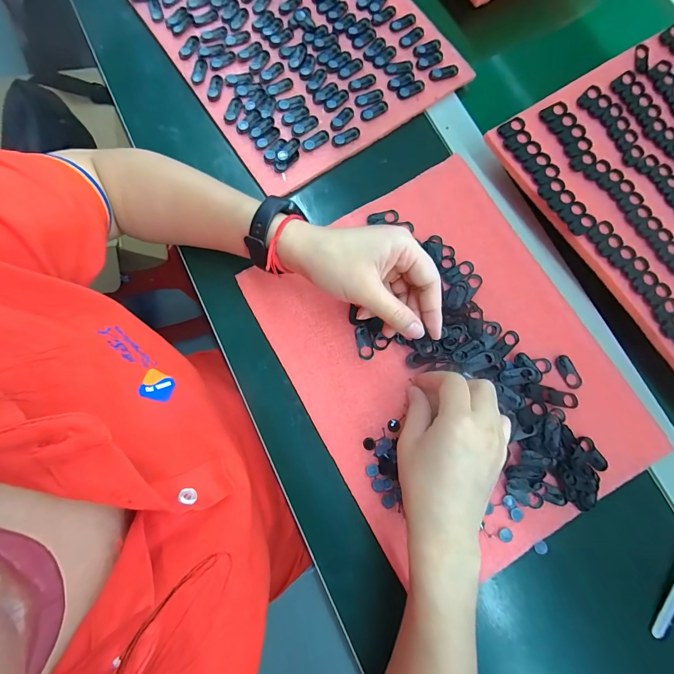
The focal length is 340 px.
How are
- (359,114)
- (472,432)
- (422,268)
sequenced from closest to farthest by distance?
1. (472,432)
2. (422,268)
3. (359,114)

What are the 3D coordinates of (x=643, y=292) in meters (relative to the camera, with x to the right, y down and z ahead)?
(0.266, -0.039, 0.291)

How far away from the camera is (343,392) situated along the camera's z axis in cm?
30.8

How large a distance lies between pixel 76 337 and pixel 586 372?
1.335ft

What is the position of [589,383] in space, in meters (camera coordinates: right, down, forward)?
(0.230, 0.042, 0.305)

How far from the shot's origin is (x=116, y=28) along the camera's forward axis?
0.390 metres

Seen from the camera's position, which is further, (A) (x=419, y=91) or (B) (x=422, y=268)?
(A) (x=419, y=91)

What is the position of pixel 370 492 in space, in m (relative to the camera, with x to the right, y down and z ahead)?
(0.029, 0.134, 0.289)

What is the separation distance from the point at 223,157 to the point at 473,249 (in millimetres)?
275

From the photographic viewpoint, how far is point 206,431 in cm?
26.3

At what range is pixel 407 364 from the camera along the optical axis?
1.018 feet

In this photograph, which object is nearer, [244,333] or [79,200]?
[79,200]

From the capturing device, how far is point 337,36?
379 millimetres

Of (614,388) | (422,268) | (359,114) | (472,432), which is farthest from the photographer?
(359,114)

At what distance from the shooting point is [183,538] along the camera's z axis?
207 millimetres

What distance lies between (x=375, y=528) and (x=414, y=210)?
0.299m

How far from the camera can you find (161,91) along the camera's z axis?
373 millimetres

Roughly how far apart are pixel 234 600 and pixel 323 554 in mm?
95

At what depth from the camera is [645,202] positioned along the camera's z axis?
319 millimetres

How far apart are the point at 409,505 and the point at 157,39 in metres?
0.541

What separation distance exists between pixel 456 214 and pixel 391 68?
0.184 meters

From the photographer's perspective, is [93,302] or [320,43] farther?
[320,43]

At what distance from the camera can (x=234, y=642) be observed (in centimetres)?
21.0
